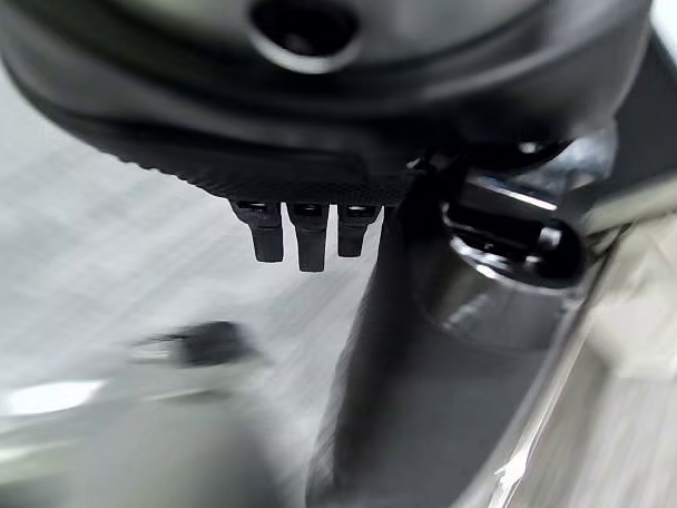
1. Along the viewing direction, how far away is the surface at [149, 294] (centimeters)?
58.0 cm
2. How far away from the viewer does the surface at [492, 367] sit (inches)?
2.7 in
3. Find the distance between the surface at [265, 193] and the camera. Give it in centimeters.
8.5 cm
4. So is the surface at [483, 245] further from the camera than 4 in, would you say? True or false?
False
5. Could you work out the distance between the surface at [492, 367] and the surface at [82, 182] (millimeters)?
699 mm
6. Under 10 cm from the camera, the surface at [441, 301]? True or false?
True
